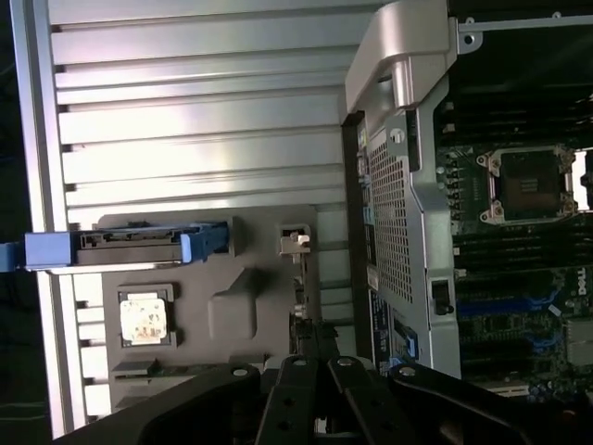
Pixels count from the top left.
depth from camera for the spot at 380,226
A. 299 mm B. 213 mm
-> A. 299 mm
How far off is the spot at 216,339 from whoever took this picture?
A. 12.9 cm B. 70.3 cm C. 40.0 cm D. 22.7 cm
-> D. 22.7 cm
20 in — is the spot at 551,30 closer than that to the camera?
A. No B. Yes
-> B. Yes
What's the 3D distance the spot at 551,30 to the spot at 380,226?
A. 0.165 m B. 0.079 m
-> A. 0.165 m
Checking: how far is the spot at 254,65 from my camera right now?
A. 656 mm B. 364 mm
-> B. 364 mm
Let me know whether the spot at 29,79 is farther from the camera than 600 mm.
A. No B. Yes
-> A. No
